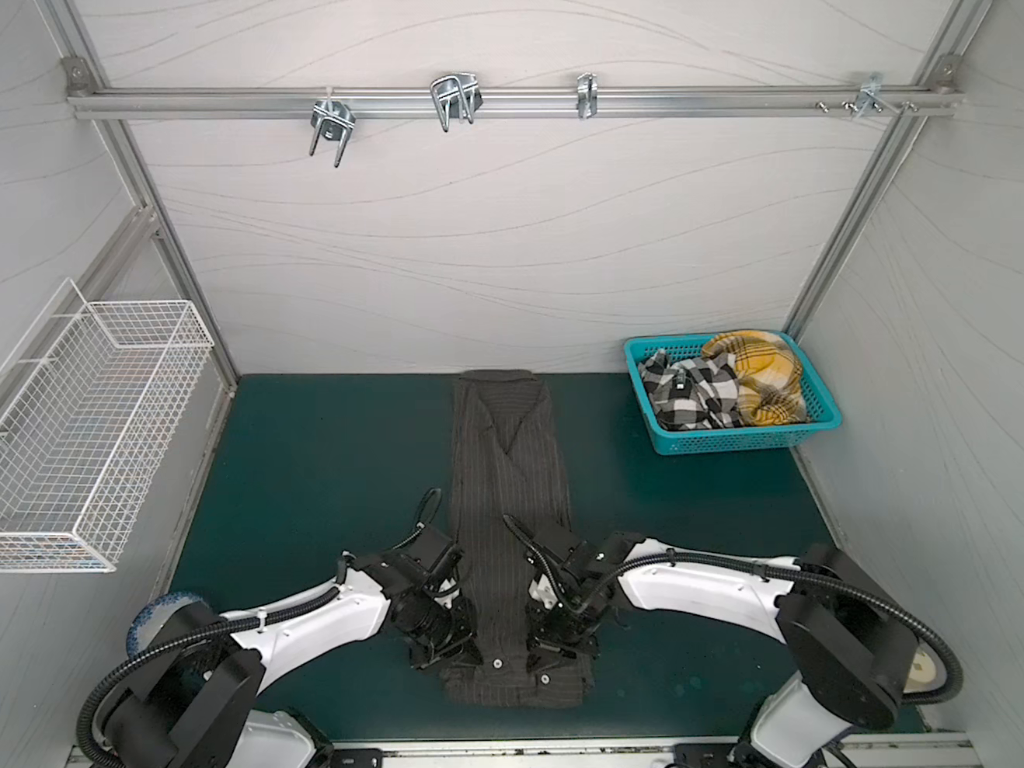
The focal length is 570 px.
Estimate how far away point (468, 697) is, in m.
0.818
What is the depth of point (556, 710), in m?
0.809
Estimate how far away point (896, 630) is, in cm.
48.0
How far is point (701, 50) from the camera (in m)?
0.803
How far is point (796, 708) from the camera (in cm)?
55.8
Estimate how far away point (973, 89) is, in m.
0.793
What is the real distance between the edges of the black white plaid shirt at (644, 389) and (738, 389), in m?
0.183
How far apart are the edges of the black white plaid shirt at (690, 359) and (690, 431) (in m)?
0.159
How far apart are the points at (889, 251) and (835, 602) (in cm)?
70.4
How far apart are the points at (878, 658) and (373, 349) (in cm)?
101.1
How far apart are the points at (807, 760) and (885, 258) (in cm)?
78.7
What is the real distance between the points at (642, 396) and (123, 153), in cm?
95.4
